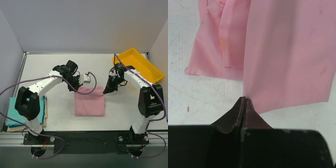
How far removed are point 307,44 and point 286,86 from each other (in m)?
0.075

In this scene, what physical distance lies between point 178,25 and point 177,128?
23.1 cm

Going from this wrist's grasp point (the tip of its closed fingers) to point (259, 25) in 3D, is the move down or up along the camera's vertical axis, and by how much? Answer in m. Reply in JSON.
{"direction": "up", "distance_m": 0.099}

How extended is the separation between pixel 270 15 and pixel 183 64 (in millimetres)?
163

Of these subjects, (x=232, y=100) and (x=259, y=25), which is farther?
(x=232, y=100)

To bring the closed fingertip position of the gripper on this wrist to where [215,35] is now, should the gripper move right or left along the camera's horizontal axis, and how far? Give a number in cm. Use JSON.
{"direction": "left", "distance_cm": 5.0}

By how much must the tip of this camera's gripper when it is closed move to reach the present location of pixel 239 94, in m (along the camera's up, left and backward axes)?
(-0.001, 0.017, -0.110)

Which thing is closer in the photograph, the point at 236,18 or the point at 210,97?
the point at 236,18

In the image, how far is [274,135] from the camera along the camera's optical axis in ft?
0.106

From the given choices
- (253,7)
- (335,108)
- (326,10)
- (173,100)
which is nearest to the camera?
(253,7)

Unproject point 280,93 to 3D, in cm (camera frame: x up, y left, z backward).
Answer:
(-1.6, -4.9, -24.1)

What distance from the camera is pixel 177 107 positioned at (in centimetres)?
26.0

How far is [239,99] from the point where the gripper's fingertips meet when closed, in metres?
0.015

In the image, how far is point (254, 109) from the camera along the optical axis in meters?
0.109

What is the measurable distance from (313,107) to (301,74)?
8.4cm

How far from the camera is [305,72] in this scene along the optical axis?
0.237m

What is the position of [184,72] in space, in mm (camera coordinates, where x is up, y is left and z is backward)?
(21, 118, -239)

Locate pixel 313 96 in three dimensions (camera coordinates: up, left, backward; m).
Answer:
(-0.022, -0.114, -0.254)

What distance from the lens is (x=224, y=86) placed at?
0.251m

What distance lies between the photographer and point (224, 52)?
0.214m

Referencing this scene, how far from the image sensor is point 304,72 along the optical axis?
0.237 m

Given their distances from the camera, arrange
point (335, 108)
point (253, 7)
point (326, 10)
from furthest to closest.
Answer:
point (335, 108) → point (326, 10) → point (253, 7)

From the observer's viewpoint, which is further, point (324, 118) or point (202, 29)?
point (324, 118)

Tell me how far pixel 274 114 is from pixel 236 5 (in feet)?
0.666

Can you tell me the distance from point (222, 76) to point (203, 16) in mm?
98

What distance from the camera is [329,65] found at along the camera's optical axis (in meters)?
0.239

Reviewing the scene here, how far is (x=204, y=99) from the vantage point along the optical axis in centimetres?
25.8
